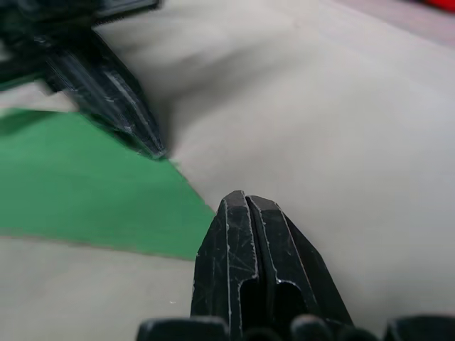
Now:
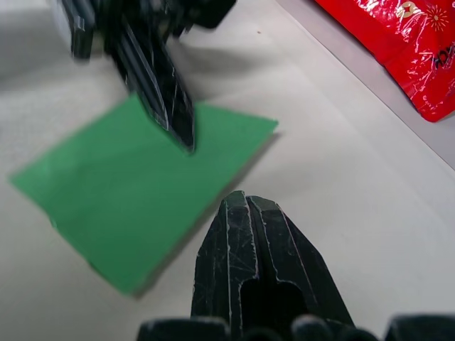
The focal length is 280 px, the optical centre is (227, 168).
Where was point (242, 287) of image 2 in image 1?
on the gripper
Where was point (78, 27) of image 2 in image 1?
moved
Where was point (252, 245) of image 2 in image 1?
on the gripper
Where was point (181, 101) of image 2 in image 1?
moved
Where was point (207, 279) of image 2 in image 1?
on the gripper
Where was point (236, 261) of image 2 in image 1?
on the gripper
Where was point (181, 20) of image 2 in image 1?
moved
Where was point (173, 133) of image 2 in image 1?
moved
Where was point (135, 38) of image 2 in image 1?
moved
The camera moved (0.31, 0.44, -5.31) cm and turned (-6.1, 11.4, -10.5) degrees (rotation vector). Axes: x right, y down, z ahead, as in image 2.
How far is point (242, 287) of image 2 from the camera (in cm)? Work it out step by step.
In image 1: it moves with the camera, so can't triangulate
Depth ~ 5.8 cm
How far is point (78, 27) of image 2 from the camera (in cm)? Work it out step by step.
In image 1: it moved, so can't triangulate
Depth ~ 13.6 cm
